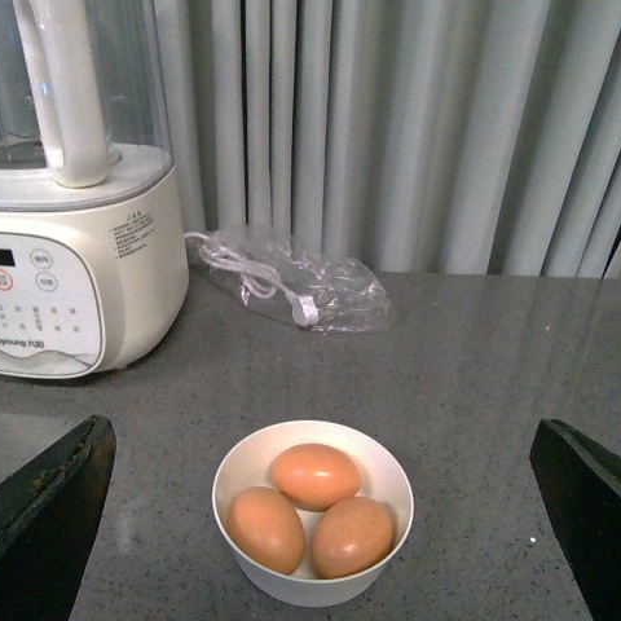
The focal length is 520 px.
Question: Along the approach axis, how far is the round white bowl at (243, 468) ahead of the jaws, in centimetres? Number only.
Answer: 16.5

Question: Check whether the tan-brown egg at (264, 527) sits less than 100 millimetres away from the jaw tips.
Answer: no

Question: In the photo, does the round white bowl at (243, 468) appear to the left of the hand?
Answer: yes

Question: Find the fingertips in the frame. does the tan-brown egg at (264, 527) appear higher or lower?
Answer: lower

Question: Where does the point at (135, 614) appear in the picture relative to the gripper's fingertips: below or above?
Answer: below

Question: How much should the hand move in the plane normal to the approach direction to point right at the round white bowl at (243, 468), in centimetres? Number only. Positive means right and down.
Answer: [-2.7, 18.3]

